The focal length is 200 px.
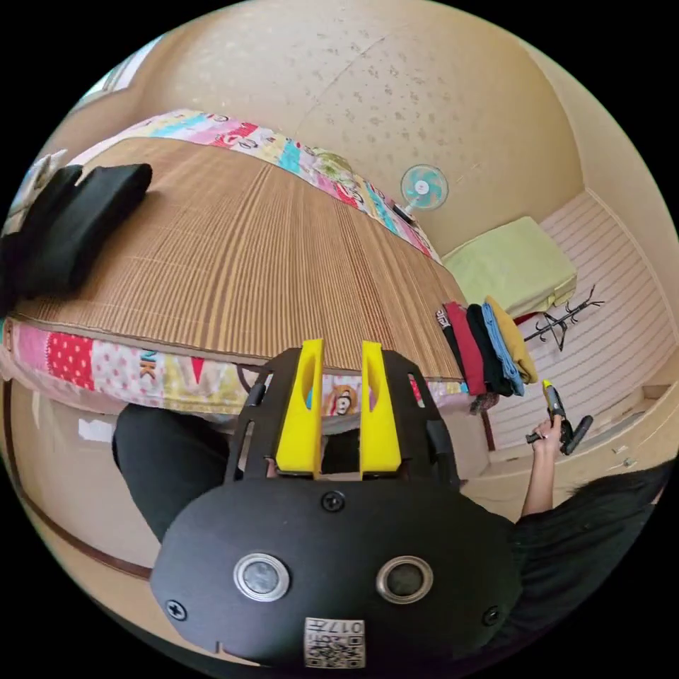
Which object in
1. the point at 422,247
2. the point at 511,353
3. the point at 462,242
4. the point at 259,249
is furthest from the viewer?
the point at 462,242

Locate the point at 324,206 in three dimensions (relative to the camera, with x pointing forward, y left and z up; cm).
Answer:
(64.9, 7.4, 53.0)

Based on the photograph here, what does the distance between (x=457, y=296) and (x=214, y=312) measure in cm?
123.9

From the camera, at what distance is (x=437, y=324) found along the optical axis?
74.2cm

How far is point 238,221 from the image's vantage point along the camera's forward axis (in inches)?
14.21

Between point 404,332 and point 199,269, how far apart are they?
50.8cm

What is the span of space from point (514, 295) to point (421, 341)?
1.728 metres

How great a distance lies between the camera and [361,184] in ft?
3.736

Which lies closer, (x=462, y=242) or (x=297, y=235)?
(x=297, y=235)

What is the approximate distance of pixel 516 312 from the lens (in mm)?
1554

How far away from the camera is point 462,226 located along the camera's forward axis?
1701 millimetres

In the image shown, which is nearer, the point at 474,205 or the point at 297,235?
the point at 297,235

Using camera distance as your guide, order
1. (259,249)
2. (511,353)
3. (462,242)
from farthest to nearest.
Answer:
(462,242) → (511,353) → (259,249)

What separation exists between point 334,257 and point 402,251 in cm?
55.0

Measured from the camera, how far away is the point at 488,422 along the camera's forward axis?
2129 millimetres

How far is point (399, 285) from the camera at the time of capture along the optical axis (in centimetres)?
67.8

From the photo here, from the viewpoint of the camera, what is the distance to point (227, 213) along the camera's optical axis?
35.0cm

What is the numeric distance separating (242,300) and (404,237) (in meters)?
1.075

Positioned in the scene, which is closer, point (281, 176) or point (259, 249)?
point (259, 249)

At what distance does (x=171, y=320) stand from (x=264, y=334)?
0.458 ft

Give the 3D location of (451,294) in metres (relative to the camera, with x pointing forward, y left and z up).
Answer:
(1.045, -0.628, 0.299)

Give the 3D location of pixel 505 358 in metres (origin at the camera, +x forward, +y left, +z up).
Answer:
(0.559, -0.561, -0.045)

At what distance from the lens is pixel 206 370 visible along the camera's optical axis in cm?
22.8
